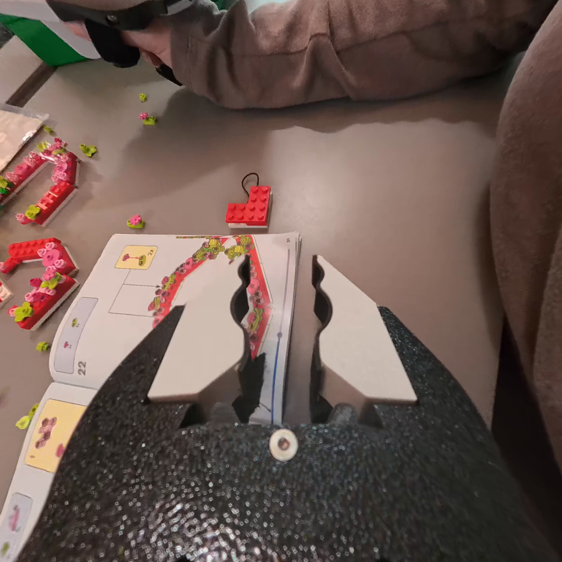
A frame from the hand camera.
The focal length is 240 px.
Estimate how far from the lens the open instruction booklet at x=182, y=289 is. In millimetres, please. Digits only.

178

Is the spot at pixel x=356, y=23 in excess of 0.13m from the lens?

yes

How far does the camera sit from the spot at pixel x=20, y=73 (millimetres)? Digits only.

362

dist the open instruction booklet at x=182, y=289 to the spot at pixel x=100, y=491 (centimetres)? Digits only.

14.3

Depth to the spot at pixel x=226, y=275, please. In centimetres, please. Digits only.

11.2

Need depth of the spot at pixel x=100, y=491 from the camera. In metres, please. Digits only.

0.045

